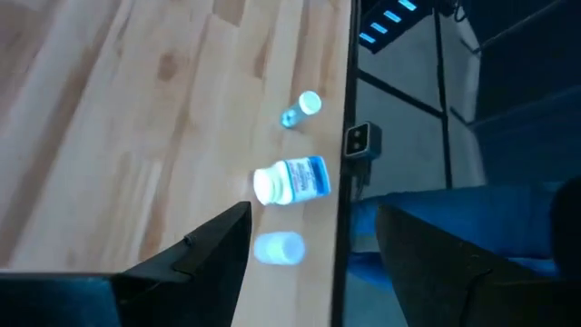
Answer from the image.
Question: need width of the small white bottle @ (291, 182)
I need it in inches.
Answer: 1.9 inches.

Question: I'd like the real length of the small white bottle @ (291, 182), please. I need it in inches.
Answer: 3.5 inches.

Question: Give me the depth of the small white bottle @ (291, 182). I need it in inches.
Answer: 13.0 inches.

